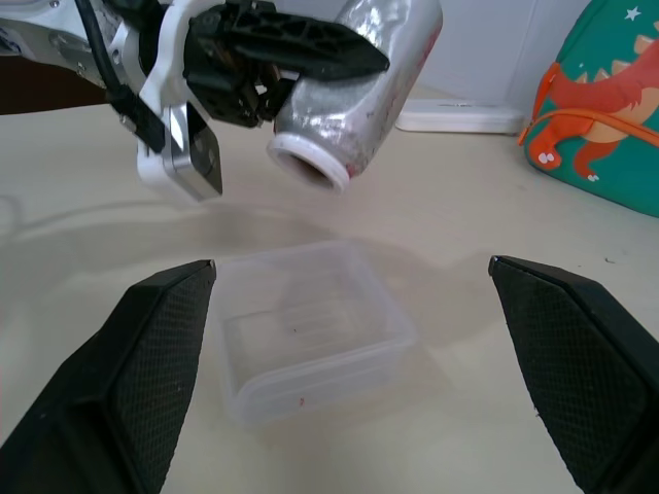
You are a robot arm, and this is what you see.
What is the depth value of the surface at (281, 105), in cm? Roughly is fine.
21 centimetres
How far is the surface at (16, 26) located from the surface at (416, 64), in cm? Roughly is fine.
23 centimetres
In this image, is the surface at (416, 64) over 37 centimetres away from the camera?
no
